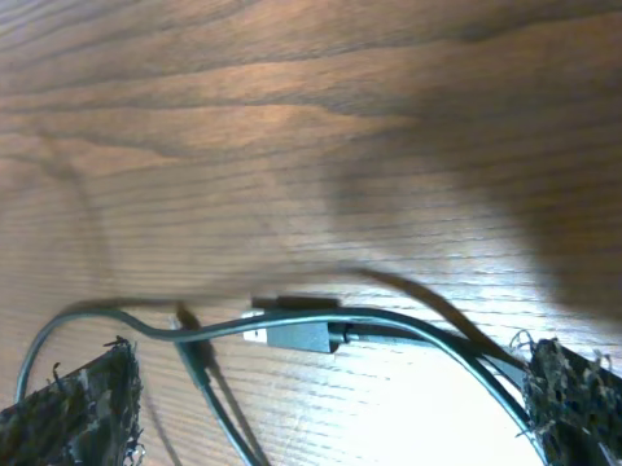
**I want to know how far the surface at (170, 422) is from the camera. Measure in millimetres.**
202 mm

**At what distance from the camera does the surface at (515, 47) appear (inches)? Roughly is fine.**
4 in

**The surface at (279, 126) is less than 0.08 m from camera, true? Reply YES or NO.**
NO

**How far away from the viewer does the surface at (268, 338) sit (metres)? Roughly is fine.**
0.16 m

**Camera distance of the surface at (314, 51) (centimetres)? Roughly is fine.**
14 cm

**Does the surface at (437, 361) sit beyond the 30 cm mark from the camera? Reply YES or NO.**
NO

